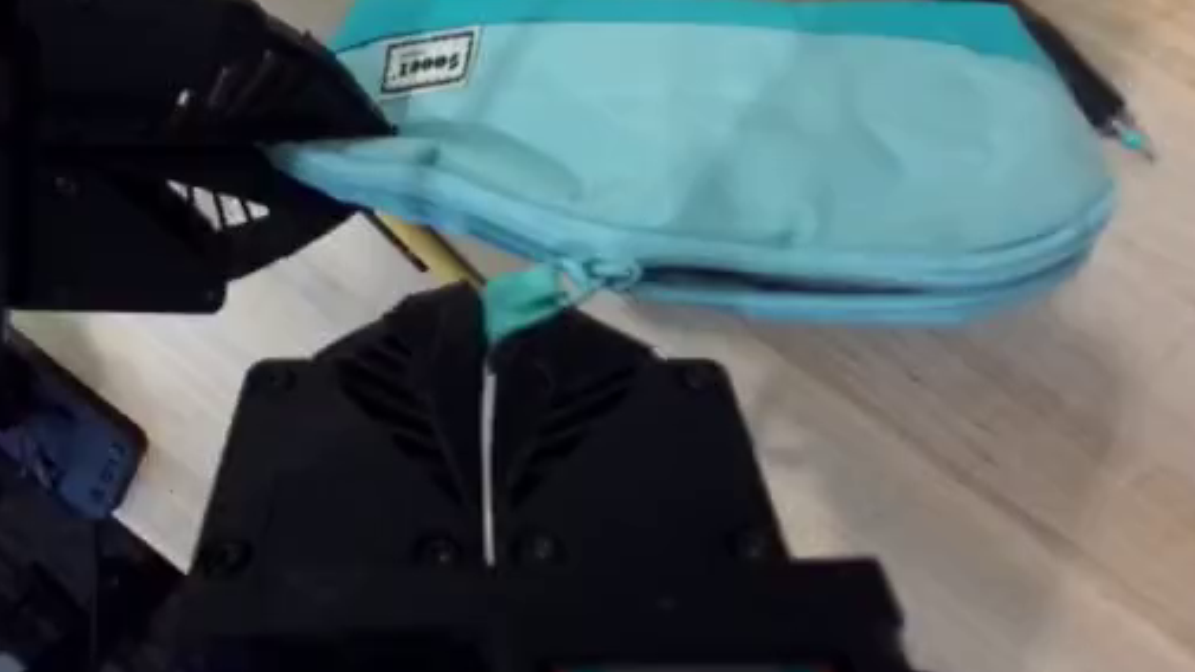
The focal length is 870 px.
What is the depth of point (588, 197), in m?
0.220
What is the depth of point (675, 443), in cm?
15.1
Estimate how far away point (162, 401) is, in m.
0.432
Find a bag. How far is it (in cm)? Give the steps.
Pixel: (812, 159)
Endpoints: (309, 143), (1106, 168)
Size in pixels = √((1106 - 309)² + (168 - 143)²) = 797 px
Actual size ≈ 19.6 cm
Depth = focal length · actual size / size in pixels = 870 · 19.6 / 797 = 21.4 cm
